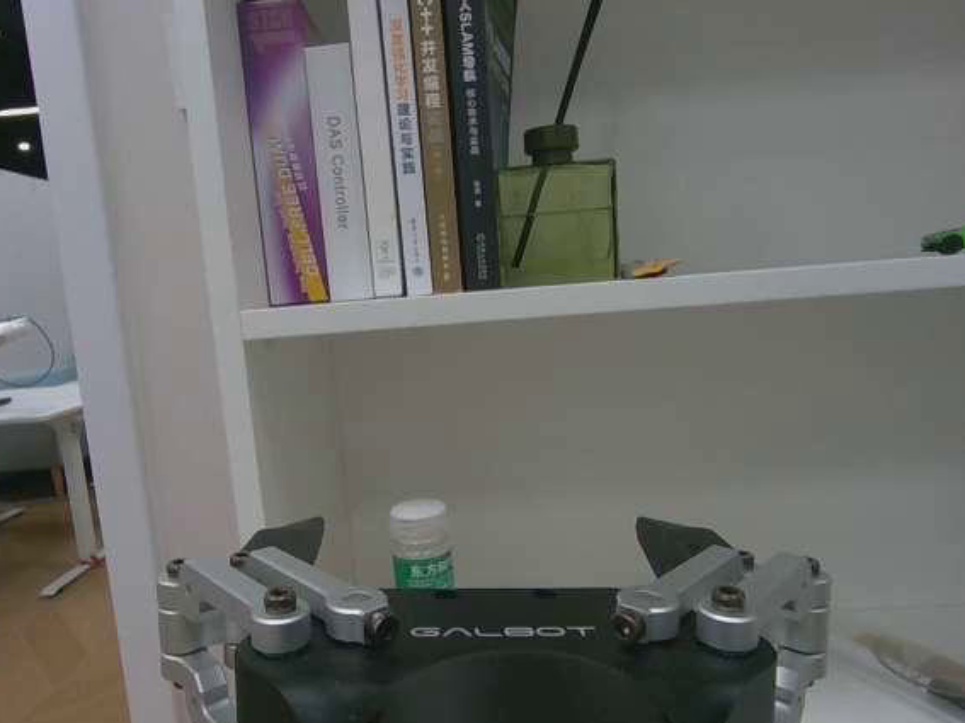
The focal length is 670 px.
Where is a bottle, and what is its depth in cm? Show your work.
Pixel: (419, 536)
Edge pixels: (393, 546), (450, 542)
Apparent size = sqrt((450 - 393)^2 + (546 - 542)^2) = 57 px
Real size ≈ 3.9 cm
Distance = focal length * real size / apparent size = 670 * 3.9 / 57 = 45.8 cm
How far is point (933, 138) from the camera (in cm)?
60.0
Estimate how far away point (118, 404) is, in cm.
67.3
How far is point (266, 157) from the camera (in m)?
0.455
